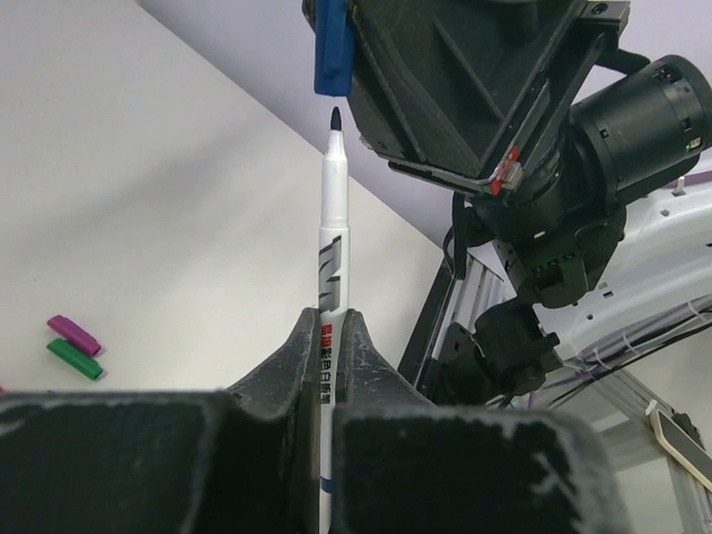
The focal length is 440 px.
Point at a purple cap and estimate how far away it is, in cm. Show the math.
Location: (65, 327)
Edge pixels: (52, 318), (98, 351)
Span in the image = √((98 − 52)² + (351 − 318)²) = 57 px
True span ≈ 4.4 cm
Distance from the camera = focal length × true span ÷ span in the image = 440 × 4.4 ÷ 57 = 34.0 cm
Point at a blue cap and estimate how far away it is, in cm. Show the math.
Location: (335, 33)
Edge pixels: (316, 47), (354, 48)
Span in the image = √((354 − 316)² + (48 − 47)²) = 38 px
True span ≈ 1.1 cm
Distance from the camera = focal length × true span ÷ span in the image = 440 × 1.1 ÷ 38 = 12.7 cm
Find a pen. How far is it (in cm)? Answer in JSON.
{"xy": [335, 241], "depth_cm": 13.3}
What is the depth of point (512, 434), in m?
0.033
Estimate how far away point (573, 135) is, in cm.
24.0
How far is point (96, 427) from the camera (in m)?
0.033
